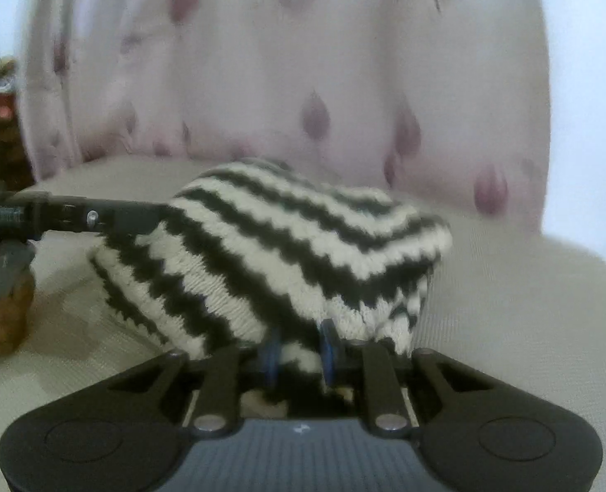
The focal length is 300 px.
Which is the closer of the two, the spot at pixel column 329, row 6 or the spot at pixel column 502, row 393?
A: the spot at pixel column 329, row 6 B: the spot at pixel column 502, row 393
B
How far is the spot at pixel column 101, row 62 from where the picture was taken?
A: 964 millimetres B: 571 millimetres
B
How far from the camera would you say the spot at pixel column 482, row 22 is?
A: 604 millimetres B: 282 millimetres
B
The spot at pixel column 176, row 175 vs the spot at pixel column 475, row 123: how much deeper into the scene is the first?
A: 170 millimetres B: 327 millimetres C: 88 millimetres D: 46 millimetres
A
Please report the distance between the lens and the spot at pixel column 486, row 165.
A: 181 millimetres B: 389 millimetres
B
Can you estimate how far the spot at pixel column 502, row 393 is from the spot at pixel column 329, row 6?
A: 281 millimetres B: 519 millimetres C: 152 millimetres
B
